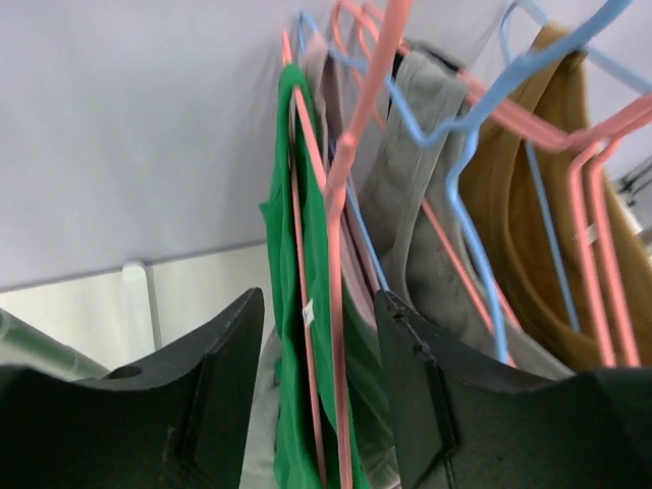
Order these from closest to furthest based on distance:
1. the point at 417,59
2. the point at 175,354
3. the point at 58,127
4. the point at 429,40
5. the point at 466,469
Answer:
the point at 466,469 < the point at 175,354 < the point at 417,59 < the point at 58,127 < the point at 429,40

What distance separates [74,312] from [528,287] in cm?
53.4

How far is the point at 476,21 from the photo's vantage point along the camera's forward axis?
0.347m

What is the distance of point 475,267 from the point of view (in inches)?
10.33

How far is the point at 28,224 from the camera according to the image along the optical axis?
418 millimetres

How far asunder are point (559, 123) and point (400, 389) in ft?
0.903

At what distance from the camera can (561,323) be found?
27.7 cm

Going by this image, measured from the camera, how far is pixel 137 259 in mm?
541

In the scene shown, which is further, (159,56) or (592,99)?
(592,99)

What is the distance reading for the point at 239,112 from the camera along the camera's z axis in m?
0.364

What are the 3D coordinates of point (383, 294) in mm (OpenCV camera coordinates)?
(19, 16, 137)

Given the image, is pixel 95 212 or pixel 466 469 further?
pixel 95 212

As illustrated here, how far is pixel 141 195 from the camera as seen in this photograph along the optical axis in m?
0.427

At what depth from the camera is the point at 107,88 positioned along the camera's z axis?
0.305 m

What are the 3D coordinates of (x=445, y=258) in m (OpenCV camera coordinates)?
(0.083, 0.007, 0.280)

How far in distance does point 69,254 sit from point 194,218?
0.161 m

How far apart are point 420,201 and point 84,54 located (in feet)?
0.846
